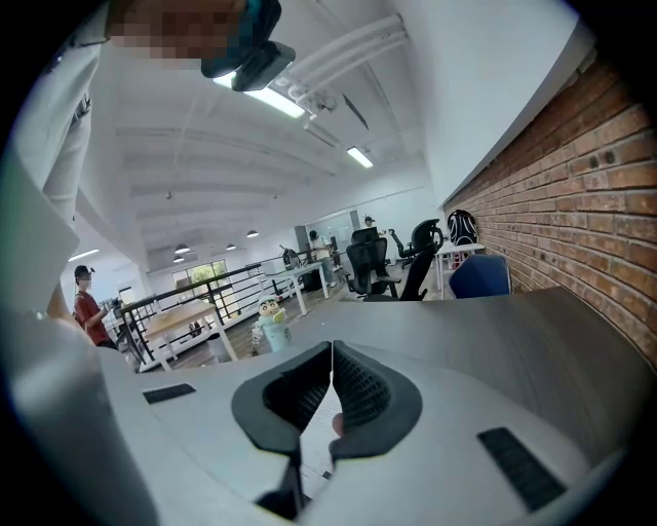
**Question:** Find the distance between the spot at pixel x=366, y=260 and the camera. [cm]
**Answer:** Approximately 192.7 centimeters.

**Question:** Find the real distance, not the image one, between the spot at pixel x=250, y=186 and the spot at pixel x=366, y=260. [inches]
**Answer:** It comes to 182.9 inches.

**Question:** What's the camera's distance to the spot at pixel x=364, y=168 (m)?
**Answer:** Estimated at 4.535 meters.

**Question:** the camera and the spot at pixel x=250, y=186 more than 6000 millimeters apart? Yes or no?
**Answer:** No

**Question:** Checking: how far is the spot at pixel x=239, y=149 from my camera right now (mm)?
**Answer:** The camera is 2656 millimeters from the spot at pixel x=239, y=149.

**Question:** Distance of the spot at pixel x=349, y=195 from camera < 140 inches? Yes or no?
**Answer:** No

